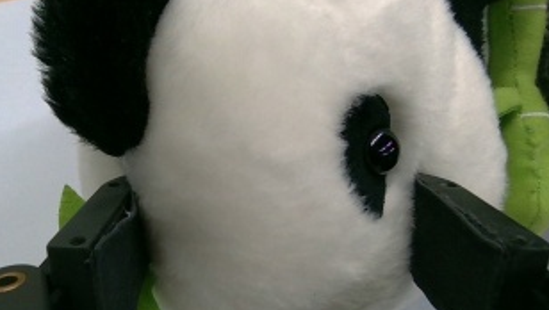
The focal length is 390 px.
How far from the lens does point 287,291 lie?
0.268ft

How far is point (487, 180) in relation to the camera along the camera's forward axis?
3.98 inches

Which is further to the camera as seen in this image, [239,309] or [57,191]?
[57,191]

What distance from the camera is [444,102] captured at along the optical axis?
9.1 cm

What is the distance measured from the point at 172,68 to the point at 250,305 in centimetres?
5.2

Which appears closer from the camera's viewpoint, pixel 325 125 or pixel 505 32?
pixel 325 125

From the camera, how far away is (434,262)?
0.277ft

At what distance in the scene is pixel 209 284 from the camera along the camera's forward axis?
0.08m

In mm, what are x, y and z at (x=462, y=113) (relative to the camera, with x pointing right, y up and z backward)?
(43, 10, -94)

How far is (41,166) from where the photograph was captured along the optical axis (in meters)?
0.17

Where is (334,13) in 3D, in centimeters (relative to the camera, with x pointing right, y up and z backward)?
(1.1, 2.7, -7.7)

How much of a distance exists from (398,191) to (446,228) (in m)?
0.01

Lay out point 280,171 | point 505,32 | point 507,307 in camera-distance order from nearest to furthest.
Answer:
point 507,307
point 280,171
point 505,32

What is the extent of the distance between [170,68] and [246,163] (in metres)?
0.03

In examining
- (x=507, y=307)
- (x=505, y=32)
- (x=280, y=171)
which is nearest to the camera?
(x=507, y=307)

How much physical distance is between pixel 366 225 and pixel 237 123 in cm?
3.5

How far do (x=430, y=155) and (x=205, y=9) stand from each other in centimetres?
5.9

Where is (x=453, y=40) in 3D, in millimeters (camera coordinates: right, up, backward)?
(40, 26, -93)

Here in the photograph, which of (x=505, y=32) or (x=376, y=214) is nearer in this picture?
(x=376, y=214)

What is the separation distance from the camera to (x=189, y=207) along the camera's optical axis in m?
0.08

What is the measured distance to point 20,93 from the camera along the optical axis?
20.2 centimetres

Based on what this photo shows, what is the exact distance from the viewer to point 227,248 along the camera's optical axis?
0.262 feet
